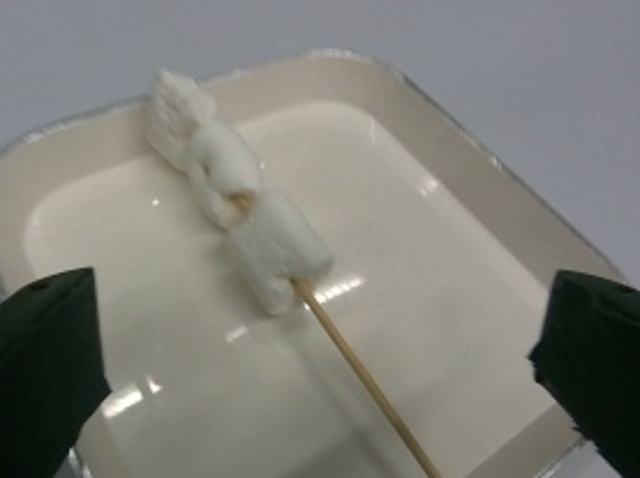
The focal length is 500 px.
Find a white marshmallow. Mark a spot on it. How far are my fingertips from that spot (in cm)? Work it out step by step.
Where the fingertips would meet: at (315, 308), depth: about 11.4 cm
White marshmallow: at (280, 252), depth: about 13.2 cm
Forward = object depth - fingertip depth = 13.2 - 11.4 = 1.8 cm
Right of the fingertips: about -0.7 cm
Down from the fingertips: about -1.3 cm
Total distance = sqrt(forward^2 + right^2 + down^2) = sqrt(1.8^2 + (-0.7)^2 + (-1.3)^2) = 2.3 cm
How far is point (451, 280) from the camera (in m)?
0.159
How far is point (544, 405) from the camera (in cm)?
13.9
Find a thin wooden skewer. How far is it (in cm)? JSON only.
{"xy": [243, 199], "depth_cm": 14.3}
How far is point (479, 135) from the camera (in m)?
0.200
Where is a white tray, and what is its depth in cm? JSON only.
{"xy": [241, 449], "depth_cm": 12.4}
